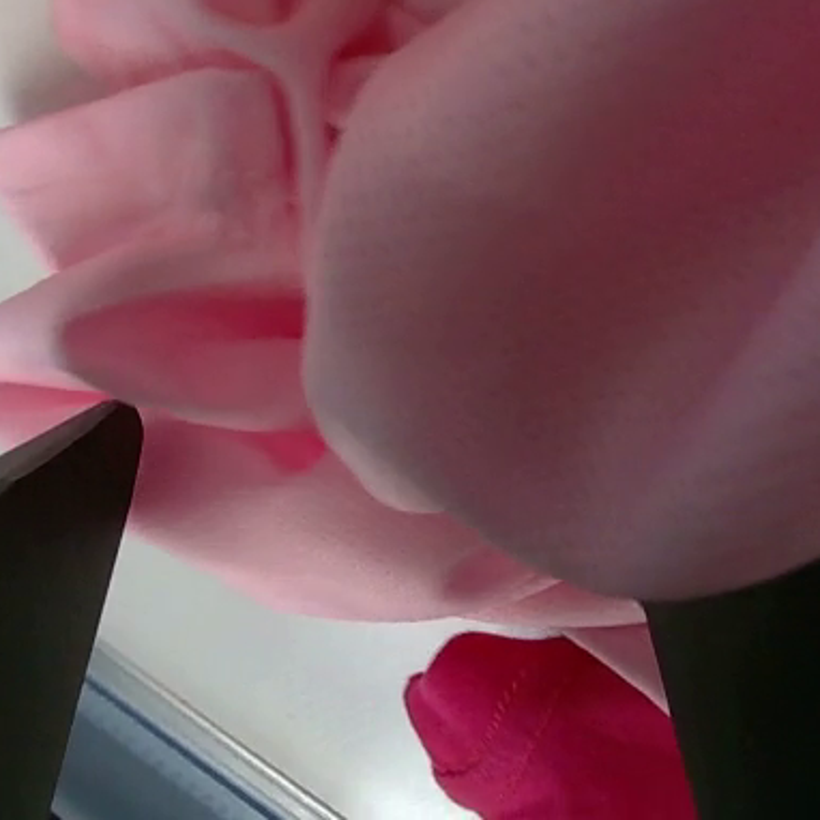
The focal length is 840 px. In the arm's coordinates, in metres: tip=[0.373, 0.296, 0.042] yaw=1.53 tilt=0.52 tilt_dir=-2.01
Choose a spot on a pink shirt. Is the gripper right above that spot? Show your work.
Pink shirt: pixel (655, 220)
Going straight down, the gripper lands at: (370, 414)
Error right in the picture ≈ 0.043 m
Error up in the picture ≈ 0.065 m
Picture right, in the arm's axes = (cos(yaw), sin(yaw)) = (cos(1.53), sin(1.53)) = (0.041, 0.999)
Picture up, in the arm's axes = (-sin(yaw), cos(yaw)) = (-0.999, 0.041)
Move = error right · picture right + error up · picture up = 0.043 · (0.041, 0.999) + 0.065 · (-0.999, 0.041) = (-0.063, 0.046) m
New position = tip + move = (0.373, 0.296) + (-0.063, 0.046) = (0.310, 0.342) m
Distance to move = √((-0.063)² + 0.046²) = 0.078 m
Lined up (within 0.02 m)? 0.078 ≥ 0.02, so no
